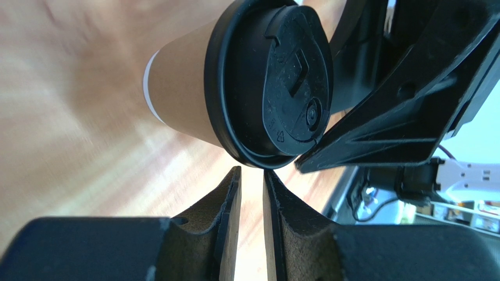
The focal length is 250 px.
The side-to-side move that centers the gripper on the black lid located at (x=270, y=98) is 0.7 cm right.
